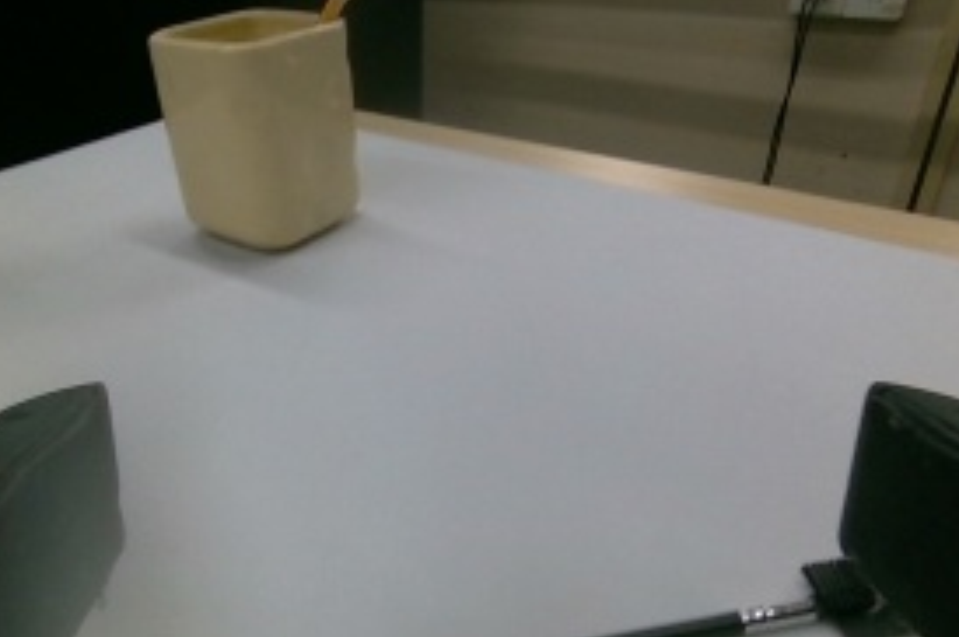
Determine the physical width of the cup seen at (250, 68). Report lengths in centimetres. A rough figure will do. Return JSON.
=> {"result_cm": 10}
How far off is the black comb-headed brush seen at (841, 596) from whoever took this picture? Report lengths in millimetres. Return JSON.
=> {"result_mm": 205}
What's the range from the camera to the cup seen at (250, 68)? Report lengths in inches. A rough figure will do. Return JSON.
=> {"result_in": 14}
